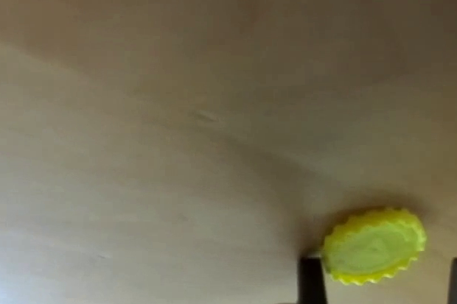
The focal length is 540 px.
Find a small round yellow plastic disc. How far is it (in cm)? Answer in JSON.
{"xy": [373, 244], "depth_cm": 15.6}
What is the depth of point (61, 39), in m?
0.093
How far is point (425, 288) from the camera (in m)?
0.197
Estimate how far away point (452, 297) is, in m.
0.169
